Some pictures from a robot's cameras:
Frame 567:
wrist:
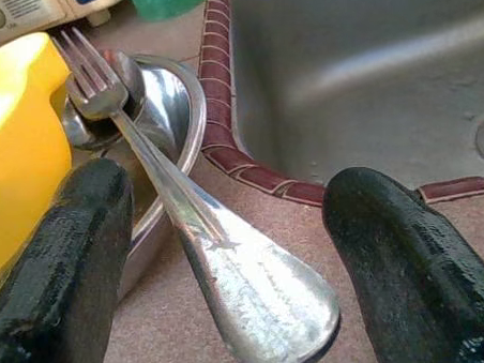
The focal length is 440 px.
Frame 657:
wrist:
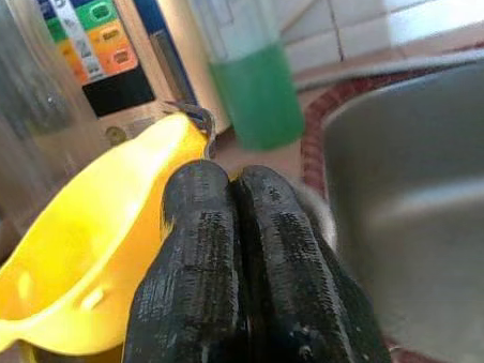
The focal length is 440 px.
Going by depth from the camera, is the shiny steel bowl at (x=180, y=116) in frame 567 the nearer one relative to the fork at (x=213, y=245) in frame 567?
No
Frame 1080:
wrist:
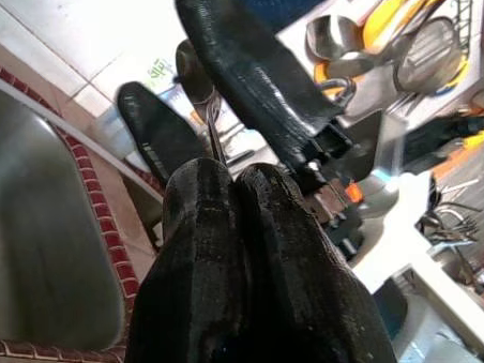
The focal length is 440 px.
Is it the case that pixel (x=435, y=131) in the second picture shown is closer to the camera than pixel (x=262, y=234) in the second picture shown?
No
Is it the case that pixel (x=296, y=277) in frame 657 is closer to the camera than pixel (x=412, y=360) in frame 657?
Yes
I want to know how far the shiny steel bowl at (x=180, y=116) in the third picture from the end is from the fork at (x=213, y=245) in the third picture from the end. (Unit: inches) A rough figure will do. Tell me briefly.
It's about 4 inches.
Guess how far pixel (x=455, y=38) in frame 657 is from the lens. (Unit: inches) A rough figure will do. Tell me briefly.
17 inches, roughly.
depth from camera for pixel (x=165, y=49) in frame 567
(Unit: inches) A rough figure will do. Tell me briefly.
The camera is 10 inches from pixel (x=165, y=49) in frame 567.
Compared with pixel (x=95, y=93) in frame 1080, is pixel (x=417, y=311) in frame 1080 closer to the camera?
Yes
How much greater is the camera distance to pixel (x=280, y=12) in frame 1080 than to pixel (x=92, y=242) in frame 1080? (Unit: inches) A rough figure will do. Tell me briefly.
Roughly 8 inches farther from the camera.
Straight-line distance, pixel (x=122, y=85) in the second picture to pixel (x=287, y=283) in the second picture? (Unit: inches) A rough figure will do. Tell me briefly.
~13 inches
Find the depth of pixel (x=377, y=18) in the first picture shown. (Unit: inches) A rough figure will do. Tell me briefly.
The depth is 16 inches.
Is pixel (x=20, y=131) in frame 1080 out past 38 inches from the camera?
No
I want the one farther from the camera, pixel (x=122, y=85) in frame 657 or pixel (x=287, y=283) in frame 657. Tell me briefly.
It would be pixel (x=122, y=85) in frame 657.
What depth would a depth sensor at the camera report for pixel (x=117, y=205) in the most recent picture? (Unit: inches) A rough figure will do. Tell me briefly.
It's roughly 19 inches from the lens.
